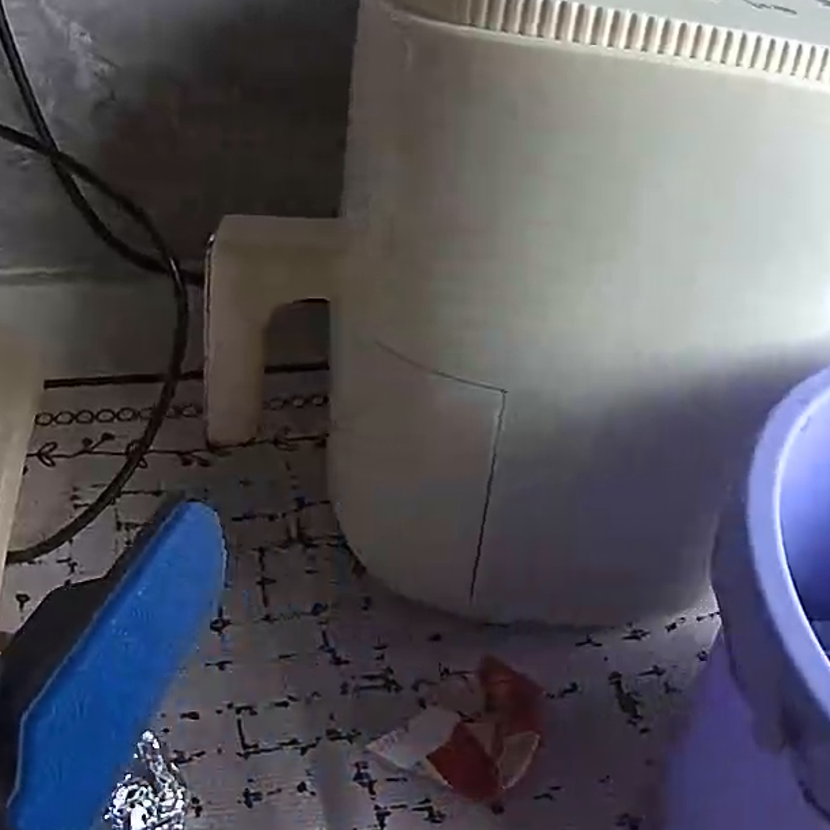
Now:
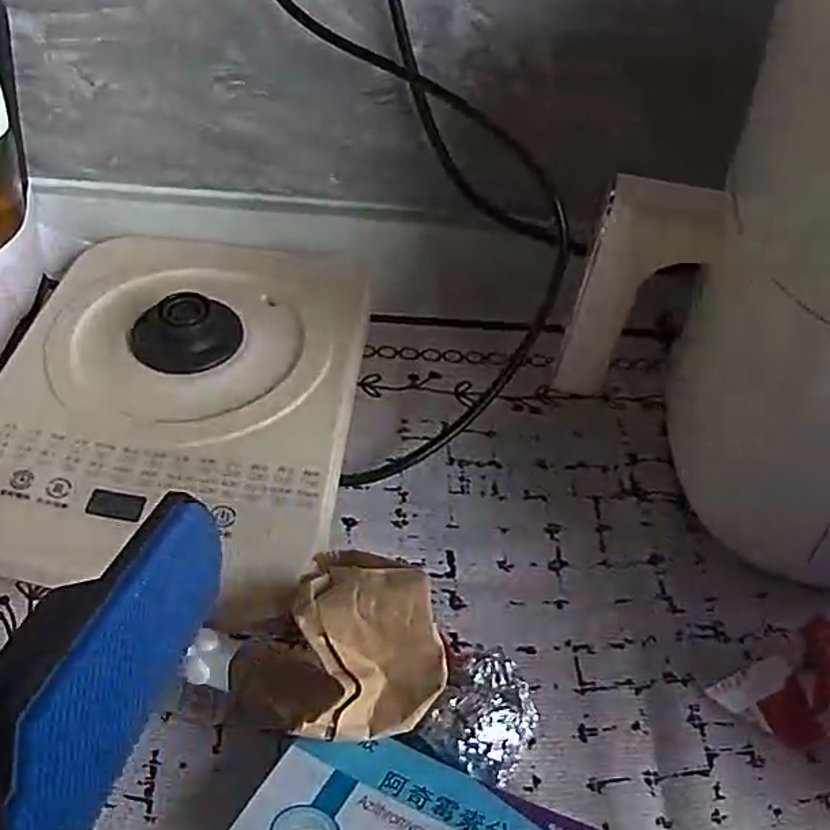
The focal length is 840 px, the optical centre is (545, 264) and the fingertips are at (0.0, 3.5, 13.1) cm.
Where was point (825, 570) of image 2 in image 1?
[491, 605]
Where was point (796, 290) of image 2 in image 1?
[392, 321]
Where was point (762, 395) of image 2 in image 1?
[384, 432]
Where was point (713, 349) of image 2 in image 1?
[335, 387]
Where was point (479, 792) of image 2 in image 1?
out of view
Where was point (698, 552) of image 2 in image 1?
[366, 596]
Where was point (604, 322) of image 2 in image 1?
[234, 368]
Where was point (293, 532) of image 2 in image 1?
out of view
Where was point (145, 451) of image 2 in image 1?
out of view
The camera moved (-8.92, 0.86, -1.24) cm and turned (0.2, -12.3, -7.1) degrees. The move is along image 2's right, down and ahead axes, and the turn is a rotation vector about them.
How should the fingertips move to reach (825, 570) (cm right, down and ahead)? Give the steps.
Same point in image 1: (491, 605)
Lens distortion: too large to triangulate
Depth by eye ≈ 32.7 cm
Right of the camera ≈ 11.9 cm
Down from the camera ≈ 13.0 cm
Offset = (right, down, depth) − fingertips = (11.9, 13.0, 32.7) − (0.0, 3.5, 13.1) = (11.9, 9.5, 19.6) cm
Between the fingers? no
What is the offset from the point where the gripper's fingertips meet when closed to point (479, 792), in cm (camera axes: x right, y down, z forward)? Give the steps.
Same point in image 1: out of view, so can't triangulate
Depth by eye ≈ 22.9 cm
Right of the camera ≈ -2.1 cm
Down from the camera ≈ 16.9 cm
Offset = (right, down, depth) − fingertips = (-2.1, 16.9, 22.9) − (0.0, 3.5, 13.1) = (-2.1, 13.4, 9.8) cm
Between the fingers? no
